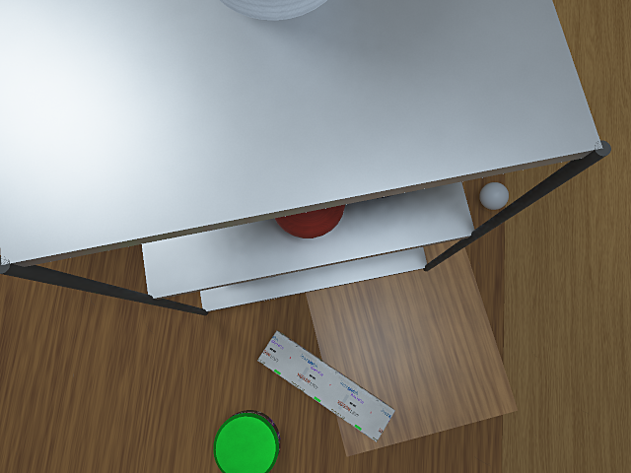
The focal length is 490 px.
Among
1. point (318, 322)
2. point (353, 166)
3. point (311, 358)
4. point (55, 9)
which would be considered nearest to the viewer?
point (353, 166)

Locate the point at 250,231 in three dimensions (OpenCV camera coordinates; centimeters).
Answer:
(-6.4, -0.5, 48.3)

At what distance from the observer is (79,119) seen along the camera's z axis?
10.64 inches

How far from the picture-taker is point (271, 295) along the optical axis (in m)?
0.69

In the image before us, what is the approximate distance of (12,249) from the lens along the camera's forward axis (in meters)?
0.26

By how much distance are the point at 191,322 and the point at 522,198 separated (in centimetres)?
49.4

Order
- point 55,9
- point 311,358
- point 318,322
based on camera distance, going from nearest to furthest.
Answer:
1. point 55,9
2. point 311,358
3. point 318,322

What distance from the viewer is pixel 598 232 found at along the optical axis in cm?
134.8

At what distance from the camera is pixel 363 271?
2.281ft

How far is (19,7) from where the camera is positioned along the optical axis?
28.5 cm

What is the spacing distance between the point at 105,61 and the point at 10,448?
62.2 cm

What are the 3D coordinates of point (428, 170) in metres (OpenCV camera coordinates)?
(0.060, -0.035, 0.262)

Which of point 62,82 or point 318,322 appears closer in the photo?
point 62,82

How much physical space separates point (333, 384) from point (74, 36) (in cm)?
50.0

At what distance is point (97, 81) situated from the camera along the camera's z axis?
10.82 inches

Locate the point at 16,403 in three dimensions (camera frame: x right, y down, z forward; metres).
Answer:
(-0.413, 0.231, 0.677)

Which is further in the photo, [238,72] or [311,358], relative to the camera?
[311,358]

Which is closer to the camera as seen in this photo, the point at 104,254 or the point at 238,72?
the point at 238,72

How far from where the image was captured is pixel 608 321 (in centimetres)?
129.8

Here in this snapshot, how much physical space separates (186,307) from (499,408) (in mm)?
438

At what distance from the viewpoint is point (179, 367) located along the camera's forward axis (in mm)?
684

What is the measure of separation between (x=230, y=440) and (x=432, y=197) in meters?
0.40

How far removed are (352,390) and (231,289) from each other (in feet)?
0.71
